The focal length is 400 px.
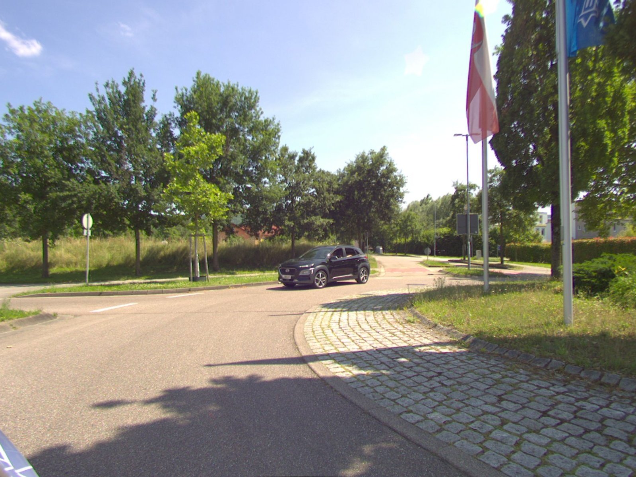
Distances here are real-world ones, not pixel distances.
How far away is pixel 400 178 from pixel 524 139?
22259 millimetres

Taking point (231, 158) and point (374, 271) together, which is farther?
point (231, 158)

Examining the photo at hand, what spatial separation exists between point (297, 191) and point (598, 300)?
78.2 ft

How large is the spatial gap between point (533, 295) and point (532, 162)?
12.9 feet

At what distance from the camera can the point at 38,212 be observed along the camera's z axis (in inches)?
836

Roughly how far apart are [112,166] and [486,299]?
20.4 metres

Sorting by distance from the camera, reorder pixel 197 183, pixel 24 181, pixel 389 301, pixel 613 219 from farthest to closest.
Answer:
pixel 613 219 → pixel 24 181 → pixel 197 183 → pixel 389 301

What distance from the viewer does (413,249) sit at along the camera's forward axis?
76.3 meters

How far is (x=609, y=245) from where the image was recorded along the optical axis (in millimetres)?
32523

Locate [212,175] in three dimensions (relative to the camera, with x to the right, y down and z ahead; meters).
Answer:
(-6.61, -3.80, 24.56)

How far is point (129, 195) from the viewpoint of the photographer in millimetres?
21577

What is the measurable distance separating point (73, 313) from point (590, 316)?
1089 centimetres

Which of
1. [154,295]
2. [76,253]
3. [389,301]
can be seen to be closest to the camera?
[389,301]

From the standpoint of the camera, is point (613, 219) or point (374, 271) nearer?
point (374, 271)

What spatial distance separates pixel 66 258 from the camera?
2696 centimetres

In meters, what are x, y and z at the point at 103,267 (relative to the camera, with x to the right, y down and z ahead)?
(-14.96, 1.96, 27.24)

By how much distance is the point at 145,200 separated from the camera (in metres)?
21.6

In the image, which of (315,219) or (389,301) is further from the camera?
(315,219)

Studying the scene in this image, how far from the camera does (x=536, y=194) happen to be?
34.1 ft

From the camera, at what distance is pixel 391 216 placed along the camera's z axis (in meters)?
34.1

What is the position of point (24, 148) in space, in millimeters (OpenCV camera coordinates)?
(-16660, -4992, 22013)

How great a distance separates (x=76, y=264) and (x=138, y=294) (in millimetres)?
16586

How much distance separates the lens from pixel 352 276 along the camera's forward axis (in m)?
15.6
